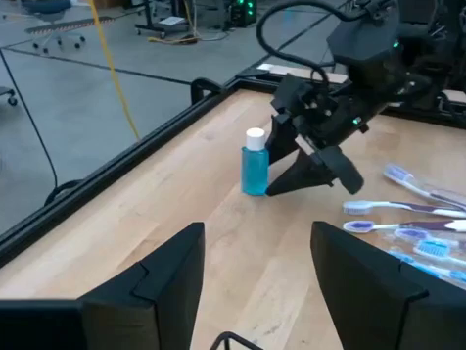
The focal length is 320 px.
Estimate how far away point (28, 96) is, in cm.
304.0
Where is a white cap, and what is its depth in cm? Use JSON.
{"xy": [256, 133], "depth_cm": 37.7}
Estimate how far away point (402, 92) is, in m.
0.35
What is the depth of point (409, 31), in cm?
33.2
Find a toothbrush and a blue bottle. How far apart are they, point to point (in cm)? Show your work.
Toothbrush: pixel (359, 226), depth ≈ 35.4 cm
Blue bottle: pixel (256, 159), depth ≈ 38.8 cm
Offset across the image ≈ 13.7 cm
Depth offset = 38.8 − 35.4 = 3.4 cm
Straight-line distance = √(offset across the image² + depth offset²) = √(13.7² + 3.4²) = 14.1 cm
